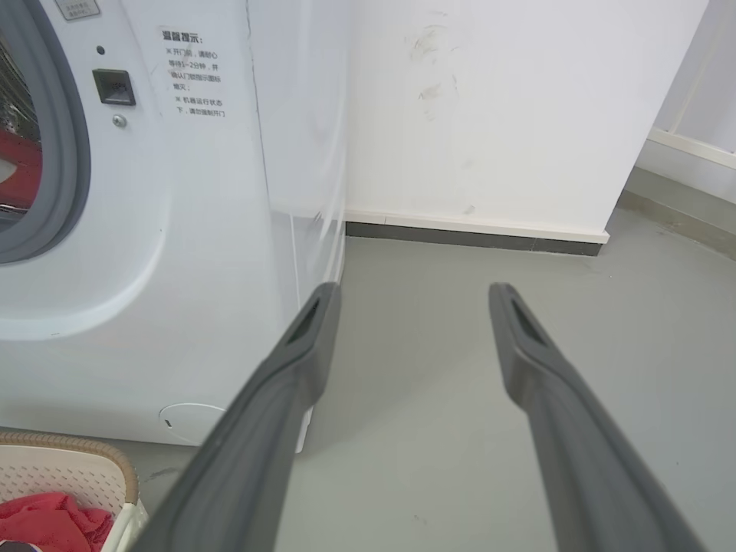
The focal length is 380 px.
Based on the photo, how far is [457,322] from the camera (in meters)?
0.772

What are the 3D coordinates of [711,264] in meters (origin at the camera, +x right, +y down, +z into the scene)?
(0.981, -0.032, 0.964)

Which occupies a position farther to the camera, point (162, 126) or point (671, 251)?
point (671, 251)

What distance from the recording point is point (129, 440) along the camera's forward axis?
55.9 cm

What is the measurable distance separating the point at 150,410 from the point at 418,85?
735 millimetres

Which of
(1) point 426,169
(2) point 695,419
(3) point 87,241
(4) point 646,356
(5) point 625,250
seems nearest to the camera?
(3) point 87,241

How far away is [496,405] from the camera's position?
61.9 centimetres

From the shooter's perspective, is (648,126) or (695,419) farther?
(648,126)

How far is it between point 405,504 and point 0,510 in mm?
452

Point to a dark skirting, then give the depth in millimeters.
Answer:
[471, 237], 974 millimeters

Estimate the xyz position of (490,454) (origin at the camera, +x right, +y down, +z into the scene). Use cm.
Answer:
(18.4, 26.9, 55.4)

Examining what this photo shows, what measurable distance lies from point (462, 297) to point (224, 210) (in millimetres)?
635

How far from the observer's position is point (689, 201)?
3.778 ft

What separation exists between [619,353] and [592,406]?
2.637ft

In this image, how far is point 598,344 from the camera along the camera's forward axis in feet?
2.391

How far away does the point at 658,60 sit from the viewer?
69.2 centimetres

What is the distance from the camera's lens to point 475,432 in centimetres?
58.2

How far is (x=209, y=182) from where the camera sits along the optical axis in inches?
10.90
